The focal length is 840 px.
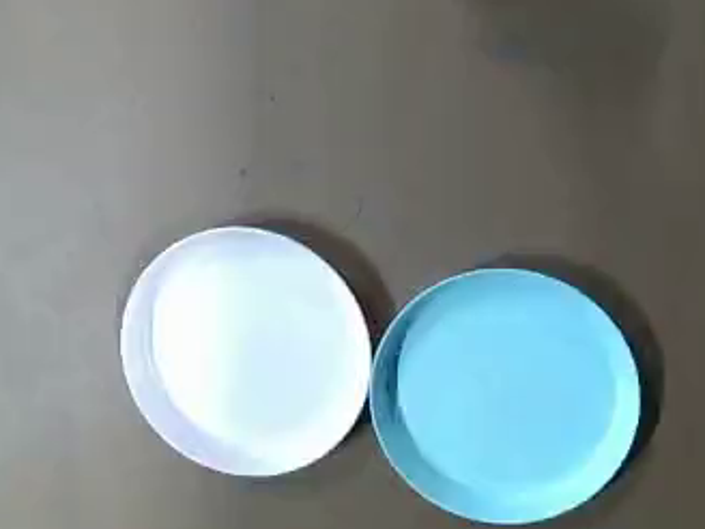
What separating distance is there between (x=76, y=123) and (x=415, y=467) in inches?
13.69

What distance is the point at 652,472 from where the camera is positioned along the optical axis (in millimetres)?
573

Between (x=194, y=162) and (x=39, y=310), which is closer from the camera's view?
(x=194, y=162)

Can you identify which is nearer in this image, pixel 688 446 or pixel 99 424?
pixel 688 446

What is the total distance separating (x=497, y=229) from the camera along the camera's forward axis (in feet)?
1.840

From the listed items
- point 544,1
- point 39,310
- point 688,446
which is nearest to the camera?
point 544,1

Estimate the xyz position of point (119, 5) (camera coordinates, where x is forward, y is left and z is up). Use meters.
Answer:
(0.583, 0.162, 0.180)

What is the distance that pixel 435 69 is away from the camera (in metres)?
0.548

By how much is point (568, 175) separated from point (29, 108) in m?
0.387

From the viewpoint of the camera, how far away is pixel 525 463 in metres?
0.586

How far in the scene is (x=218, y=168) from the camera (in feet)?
1.943

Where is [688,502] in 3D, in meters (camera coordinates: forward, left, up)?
(0.571, -0.236, -0.166)

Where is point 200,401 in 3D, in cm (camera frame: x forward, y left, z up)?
(62.5, 11.2, -10.1)

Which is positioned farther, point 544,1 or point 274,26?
point 274,26

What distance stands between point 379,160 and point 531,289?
135mm

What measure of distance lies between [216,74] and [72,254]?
0.176 metres

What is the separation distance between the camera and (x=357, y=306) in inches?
22.62

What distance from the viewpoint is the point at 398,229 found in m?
0.575

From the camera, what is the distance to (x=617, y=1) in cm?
51.7

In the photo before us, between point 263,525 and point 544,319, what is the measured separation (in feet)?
0.881

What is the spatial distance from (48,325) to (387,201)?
280mm

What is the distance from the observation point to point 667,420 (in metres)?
0.563

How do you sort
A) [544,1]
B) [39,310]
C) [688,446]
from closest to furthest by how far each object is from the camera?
[544,1] → [688,446] → [39,310]
